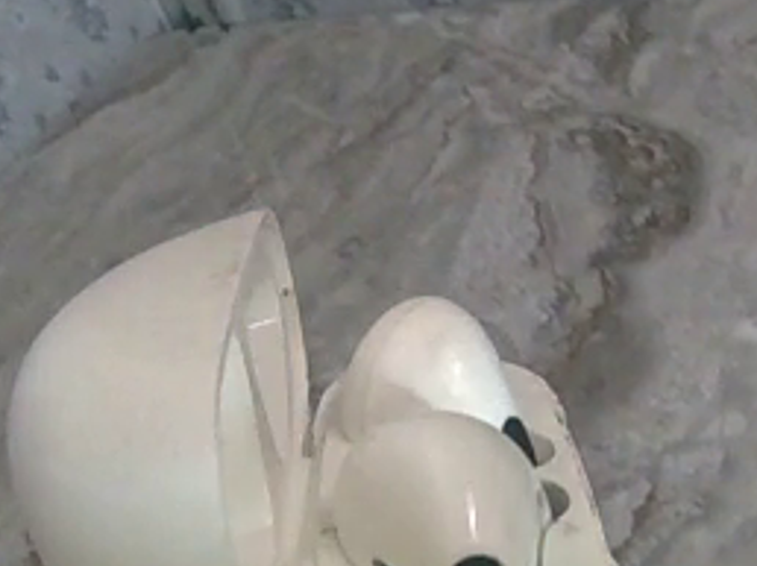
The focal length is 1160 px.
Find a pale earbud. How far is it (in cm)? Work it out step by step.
Pixel: (438, 508)
Edges: (329, 511), (542, 535)
Size in pixels = sqrt((542 - 329)^2 + (535 - 511)^2) = 214 px
Actual size ≈ 1.4 cm
Depth = focal length * actual size / size in pixels = 1160 * 1.4 / 214 = 7.6 cm
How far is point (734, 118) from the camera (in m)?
0.523
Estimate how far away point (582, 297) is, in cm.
45.4
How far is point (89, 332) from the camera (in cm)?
7.2
